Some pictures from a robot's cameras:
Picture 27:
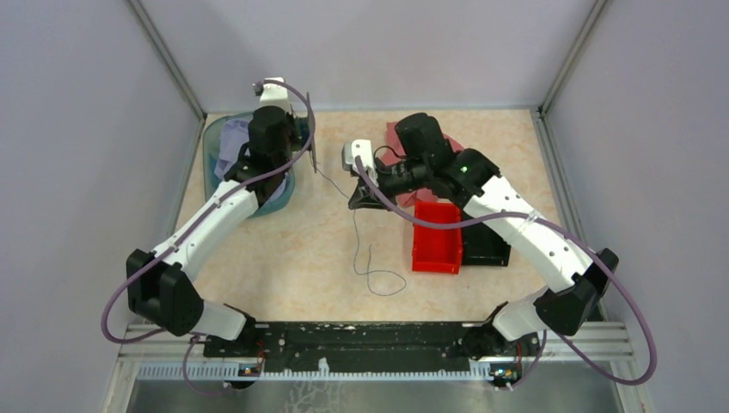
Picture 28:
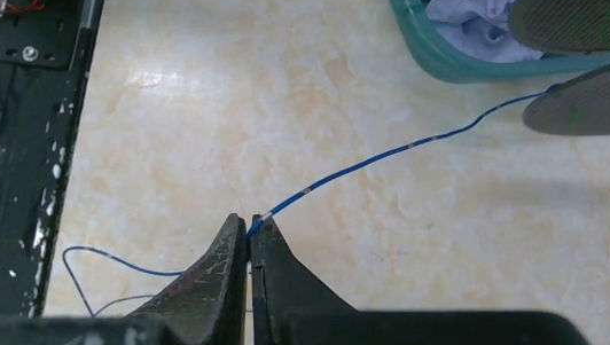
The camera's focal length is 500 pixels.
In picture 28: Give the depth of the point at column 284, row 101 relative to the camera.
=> 19.2 in
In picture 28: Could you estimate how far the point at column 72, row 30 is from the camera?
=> 18.1 in
